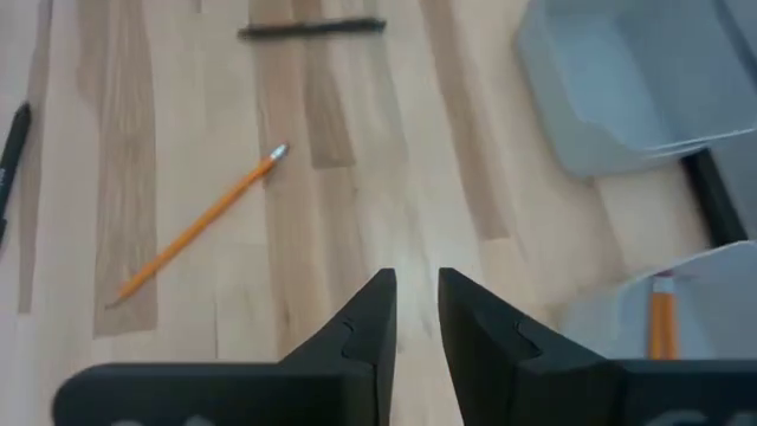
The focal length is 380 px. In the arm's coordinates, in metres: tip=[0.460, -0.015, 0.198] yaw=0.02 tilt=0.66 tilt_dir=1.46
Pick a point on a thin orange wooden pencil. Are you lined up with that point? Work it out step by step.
Thin orange wooden pencil: at (214, 212)
Spot straight below the gripper: (368, 313)
Gap right in the image ~ -0.129 m
Gap up in the image ~ 0.080 m
Image right, in the arm's axes = (cos(yaw), sin(yaw)) = (cos(0.02), sin(0.02)) = (1.000, 0.020)
Image up, in the arm's axes = (-sin(yaw), cos(yaw)) = (-0.020, 1.000)
Move = gap right * image right + gap up * image up = -0.129 * (1.000, 0.020) + 0.080 * (-0.020, 1.000) = (-0.131, 0.077) m
Goal = tip + move = (0.460, -0.015) + (-0.131, 0.077) = (0.329, 0.062) m
Distance to move = sqrt((-0.131)**2 + 0.077**2) = 0.152 m
Lined up (within 0.02 m)? 0.152 >= 0.02, so no
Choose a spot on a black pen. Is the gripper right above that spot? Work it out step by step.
Black pen: at (21, 118)
Spot straight below the gripper: (368, 313)
Gap right in the image ~ -0.294 m
Gap up in the image ~ 0.155 m
Image right, in the arm's axes = (cos(yaw), sin(yaw)) = (cos(0.02), sin(0.02)) = (1.000, 0.020)
Image up, in the arm's axes = (-sin(yaw), cos(yaw)) = (-0.020, 1.000)
Move = gap right * image right + gap up * image up = -0.294 * (1.000, 0.020) + 0.155 * (-0.020, 1.000) = (-0.297, 0.149) m
Goal = tip + move = (0.460, -0.015) + (-0.297, 0.149) = (0.163, 0.134) m
Distance to move = sqrt((-0.297)**2 + 0.149**2) = 0.332 m
Lined up (within 0.02 m)? 0.332 >= 0.02, so no
